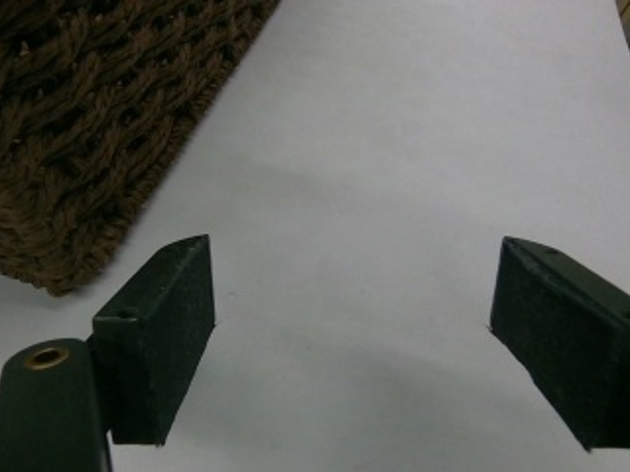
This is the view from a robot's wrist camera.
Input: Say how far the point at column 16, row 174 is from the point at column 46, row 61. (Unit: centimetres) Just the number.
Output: 2.6
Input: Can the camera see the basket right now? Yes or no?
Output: yes
